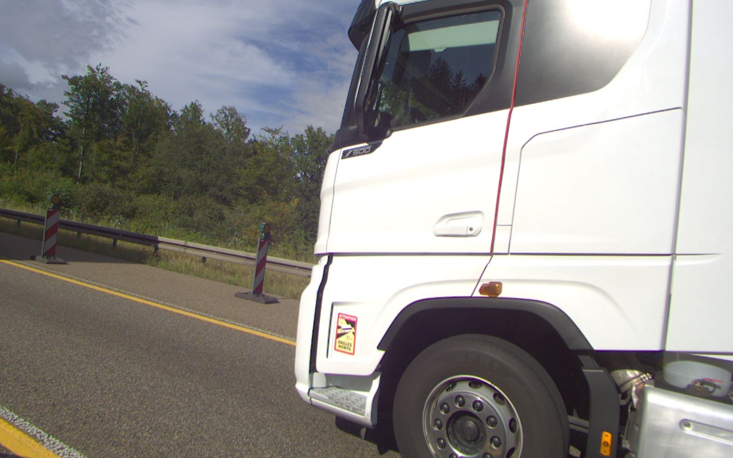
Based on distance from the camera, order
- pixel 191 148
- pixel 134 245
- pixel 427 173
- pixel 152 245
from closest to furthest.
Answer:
pixel 427 173
pixel 152 245
pixel 134 245
pixel 191 148

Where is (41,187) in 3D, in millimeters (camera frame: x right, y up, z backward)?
(-23055, 2863, -33342)

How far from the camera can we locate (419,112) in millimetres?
3022

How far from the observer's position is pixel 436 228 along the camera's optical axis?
298 cm

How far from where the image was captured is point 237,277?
11.9 meters

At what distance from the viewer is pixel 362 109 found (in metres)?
3.23

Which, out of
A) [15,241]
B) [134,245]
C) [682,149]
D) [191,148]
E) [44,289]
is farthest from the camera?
[191,148]

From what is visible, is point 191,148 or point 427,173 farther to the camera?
point 191,148

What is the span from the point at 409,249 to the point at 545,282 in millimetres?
819

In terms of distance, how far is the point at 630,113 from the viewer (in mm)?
2534

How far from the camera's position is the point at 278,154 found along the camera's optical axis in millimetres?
48905

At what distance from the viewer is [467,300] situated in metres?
2.82

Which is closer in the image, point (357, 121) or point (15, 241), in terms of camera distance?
point (357, 121)

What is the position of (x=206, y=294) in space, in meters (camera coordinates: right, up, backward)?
(-3.11, -1.23, -9.24)

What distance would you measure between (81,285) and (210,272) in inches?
152

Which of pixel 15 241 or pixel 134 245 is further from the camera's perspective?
pixel 134 245

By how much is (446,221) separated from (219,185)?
67.3 meters

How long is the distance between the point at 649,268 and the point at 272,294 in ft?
28.1

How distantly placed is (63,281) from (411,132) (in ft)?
26.4

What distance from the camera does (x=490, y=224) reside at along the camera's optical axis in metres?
2.84

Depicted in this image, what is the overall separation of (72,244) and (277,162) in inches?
1355

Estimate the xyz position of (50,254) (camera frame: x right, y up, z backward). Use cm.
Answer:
(-720, -57, -1071)

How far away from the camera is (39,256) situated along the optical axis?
11.1m
